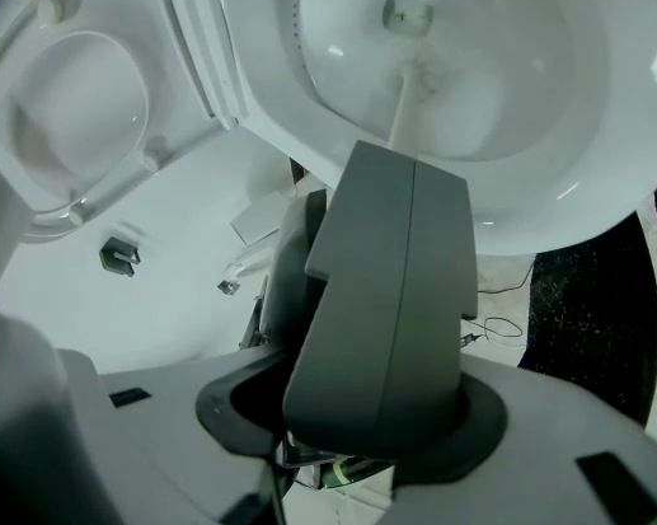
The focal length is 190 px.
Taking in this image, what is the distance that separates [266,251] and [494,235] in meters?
1.012

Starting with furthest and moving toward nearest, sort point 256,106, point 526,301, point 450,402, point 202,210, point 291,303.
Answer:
point 202,210 → point 526,301 → point 256,106 → point 291,303 → point 450,402

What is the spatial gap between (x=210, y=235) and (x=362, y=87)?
1.230m

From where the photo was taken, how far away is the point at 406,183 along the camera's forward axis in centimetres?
9.0

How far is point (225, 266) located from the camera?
5.176 feet

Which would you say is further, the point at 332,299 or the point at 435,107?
the point at 435,107

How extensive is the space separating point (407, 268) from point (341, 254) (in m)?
0.028

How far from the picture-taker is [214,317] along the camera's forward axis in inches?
84.78

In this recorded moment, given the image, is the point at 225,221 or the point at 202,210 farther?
the point at 225,221

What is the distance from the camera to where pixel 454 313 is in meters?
0.069

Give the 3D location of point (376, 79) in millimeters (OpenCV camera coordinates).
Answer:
(71, -301, 233)

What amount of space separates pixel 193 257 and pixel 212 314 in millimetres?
1189

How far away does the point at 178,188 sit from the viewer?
73.8 cm

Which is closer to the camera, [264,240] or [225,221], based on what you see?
[264,240]

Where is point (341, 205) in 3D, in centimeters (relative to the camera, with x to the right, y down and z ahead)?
(0.6, -2.6, 8.6)

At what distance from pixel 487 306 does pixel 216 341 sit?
3.344 meters

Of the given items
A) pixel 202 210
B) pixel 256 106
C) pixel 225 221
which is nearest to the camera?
pixel 256 106

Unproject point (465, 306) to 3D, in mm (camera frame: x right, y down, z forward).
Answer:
(58, 20, 70)

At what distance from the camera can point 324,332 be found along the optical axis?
0.067 meters

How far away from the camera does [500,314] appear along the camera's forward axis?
29.74 inches

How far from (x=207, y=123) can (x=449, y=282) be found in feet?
1.555

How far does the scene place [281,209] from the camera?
3.308 ft

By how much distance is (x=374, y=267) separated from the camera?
2.98 inches
